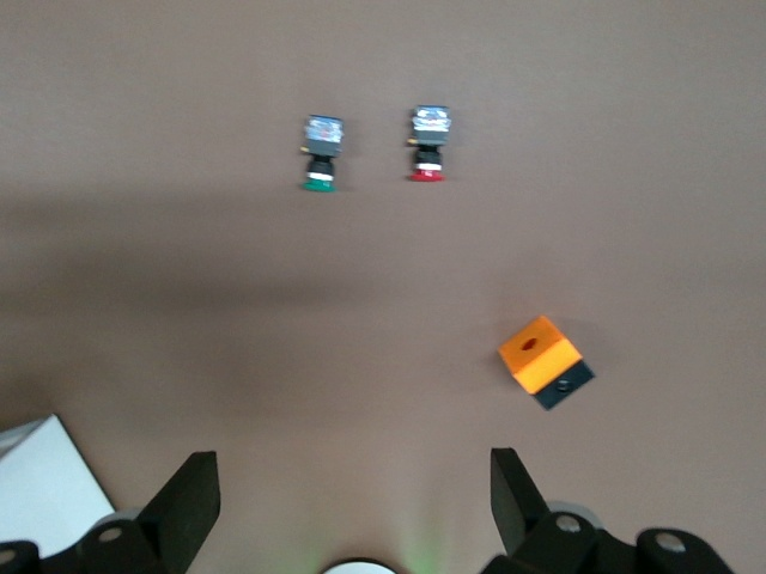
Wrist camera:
remaining stroke from the gripper tips to the block at column 543, row 362: 0.35 m
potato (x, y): Not in the image
